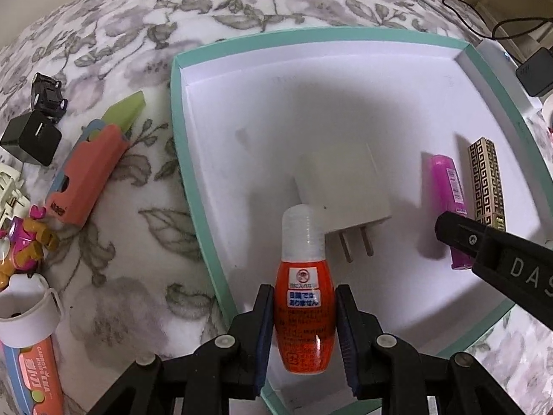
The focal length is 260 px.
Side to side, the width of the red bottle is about 2.4 centimetres.
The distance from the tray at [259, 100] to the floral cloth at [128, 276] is 13.7 centimetres.
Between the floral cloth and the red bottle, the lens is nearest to the red bottle.
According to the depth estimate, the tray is 15.8 centimetres from the camera.
